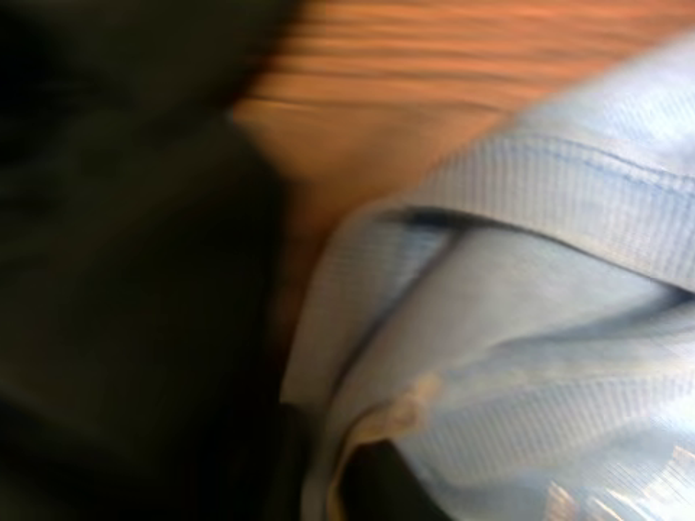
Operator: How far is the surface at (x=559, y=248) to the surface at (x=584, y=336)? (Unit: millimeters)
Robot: 20 millimeters.
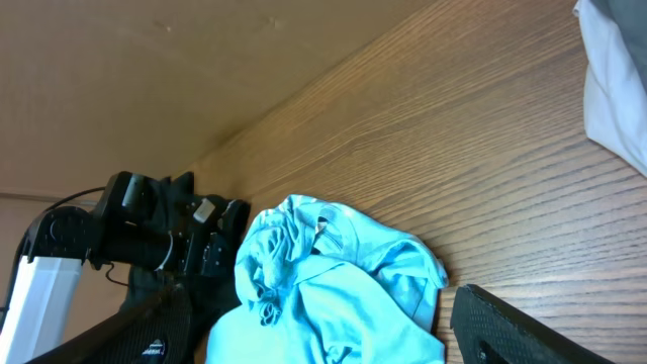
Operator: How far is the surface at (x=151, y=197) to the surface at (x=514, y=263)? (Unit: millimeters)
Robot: 475 millimeters.
